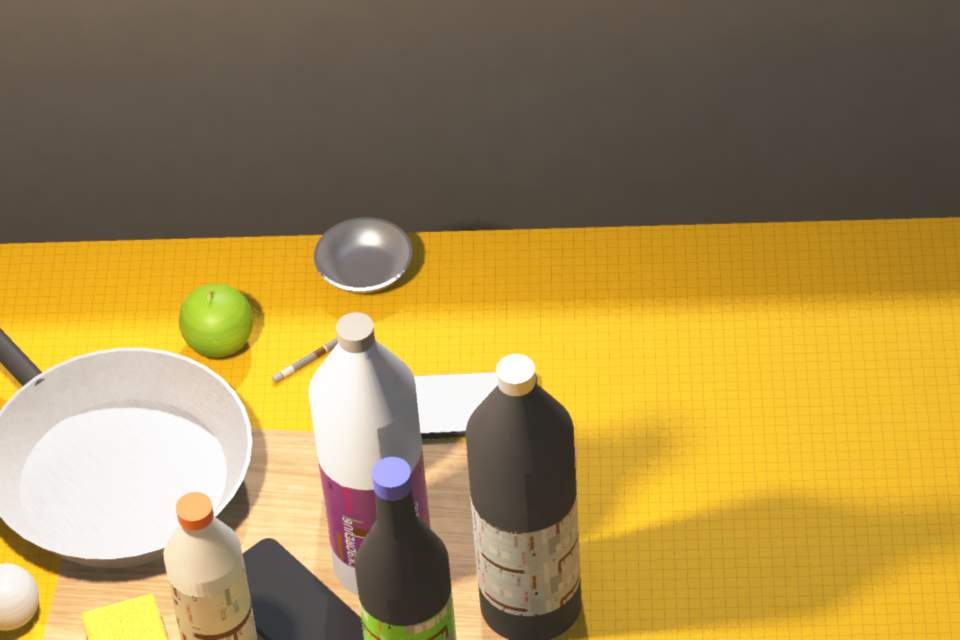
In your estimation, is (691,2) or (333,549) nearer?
(333,549)

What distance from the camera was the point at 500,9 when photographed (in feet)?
10.392

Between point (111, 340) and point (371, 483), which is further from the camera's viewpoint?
point (111, 340)

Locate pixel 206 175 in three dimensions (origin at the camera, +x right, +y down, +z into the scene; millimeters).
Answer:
(-282, -149, 3348)

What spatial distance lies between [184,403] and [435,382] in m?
0.229

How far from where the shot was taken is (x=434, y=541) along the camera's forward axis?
258.4cm

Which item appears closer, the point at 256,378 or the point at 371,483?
the point at 371,483

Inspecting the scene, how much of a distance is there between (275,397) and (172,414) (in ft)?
0.312

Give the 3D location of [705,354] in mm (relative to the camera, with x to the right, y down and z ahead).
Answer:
(207, 32, 2973)

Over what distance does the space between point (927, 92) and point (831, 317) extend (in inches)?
14.21

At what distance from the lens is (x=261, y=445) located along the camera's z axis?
9.607ft

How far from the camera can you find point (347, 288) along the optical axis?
3015 mm

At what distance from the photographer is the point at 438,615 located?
2.613m

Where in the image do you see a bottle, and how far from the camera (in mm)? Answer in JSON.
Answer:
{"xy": [402, 566], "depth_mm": 2564}

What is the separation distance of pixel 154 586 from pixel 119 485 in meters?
0.117

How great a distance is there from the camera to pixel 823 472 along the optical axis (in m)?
2.875

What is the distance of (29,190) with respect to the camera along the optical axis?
3367mm

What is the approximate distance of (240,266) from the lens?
121.01 inches
